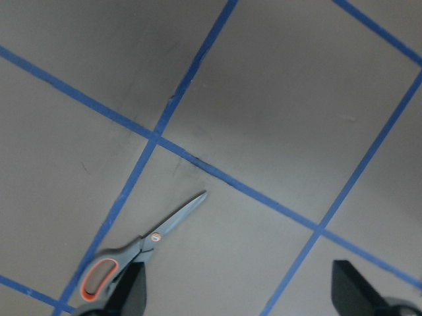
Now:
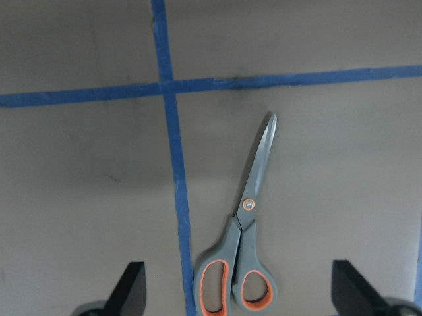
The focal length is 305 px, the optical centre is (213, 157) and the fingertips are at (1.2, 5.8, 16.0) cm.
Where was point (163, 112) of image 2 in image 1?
[142, 149]
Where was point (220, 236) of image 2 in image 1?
[126, 245]
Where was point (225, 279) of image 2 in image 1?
[110, 275]
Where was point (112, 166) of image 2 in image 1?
[89, 160]
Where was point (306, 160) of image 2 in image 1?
[208, 232]
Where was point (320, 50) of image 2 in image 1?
[255, 174]
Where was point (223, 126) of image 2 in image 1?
[172, 180]
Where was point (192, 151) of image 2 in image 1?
[144, 183]
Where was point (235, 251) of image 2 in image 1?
[128, 261]
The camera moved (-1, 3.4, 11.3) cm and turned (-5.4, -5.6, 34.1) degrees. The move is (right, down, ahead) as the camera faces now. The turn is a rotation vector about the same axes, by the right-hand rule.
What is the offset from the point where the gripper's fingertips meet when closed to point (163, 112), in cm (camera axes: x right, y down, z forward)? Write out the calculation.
Match in image 1: (142, 149)
Lens distortion: small
Without the rotation = (142, 149) rotated by (5.4, 5.6, -34.1) degrees = (170, 154)
Shift in y = 154 - 112 = 42 px
Pixels from centre = 154 - 157 = -3 px
Depth = (focal length × move down - pixels from centre × move ahead) / shift = (305 × 3.4 - (-3) × 11.3) / 42 = (1037 - (-33.9)) / 42 = 1070.9 / 42 = 25.5 cm
Right of the camera = (x - centre x) × depth / focal length = (163 - 213) × 25.5 / 305 = -4.2 cm
Down from the camera = (y - centre y) × depth / focal length = (112 - 157) × 25.5 / 305 = -3.8 cm
From the fingertips = (right, down, depth) - fingertips = (-4.2, -3.8, 25.5) - (1.2, 5.8, 16.0) = (-5.4, -9.6, 9.5) cm
Between the fingers? no
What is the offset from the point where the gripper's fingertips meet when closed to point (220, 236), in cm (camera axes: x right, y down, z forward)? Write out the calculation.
Match in image 1: (126, 245)
Lens distortion: small
Without the rotation = (126, 245) rotated by (5.4, 5.6, -34.1) degrees = (211, 239)
Shift in x = 211 - 220 = -9 px, too small to triangulate
Estimated depth ≈ 27.7 cm
Right of the camera = (x - centre x) × depth / focal length = (220 - 213) × 27.7 / 305 = 0.6 cm
Down from the camera = (y - centre y) × depth / focal length = (236 - 157) × 27.7 / 305 = 7.2 cm
From the fingertips = (right, down, depth) - fingertips = (0.6, 7.2, 27.7) - (1.2, 5.8, 16.0) = (-0.6, 1.4, 11.7) cm
Between the fingers? no
